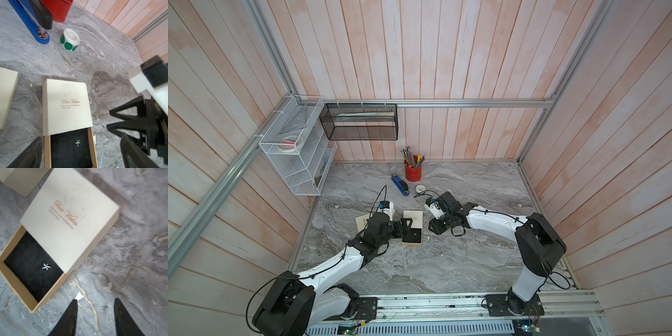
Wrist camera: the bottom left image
Sideways and up-down adjustment to point the claw at the earring located at (46, 266)?
(a) right: 8 cm and up: 1 cm
(b) left: 8 cm and up: 1 cm
Answer: (b) left: 8 cm and up: 1 cm
Side offset from my fingertips to the drawer located at (15, 282)?
(a) left: 13 cm
(b) right: 13 cm
Answer: (a) left: 13 cm
Would moving the gripper 10 cm in its pointing direction leave it still before the earring located at (46, 266)?
(a) Yes
(b) No
Answer: (b) No
Along the gripper's axis, how far is the drawer located at (15, 282) ahead of the jaws?
(a) 3 cm
(b) 5 cm
Answer: (b) 5 cm
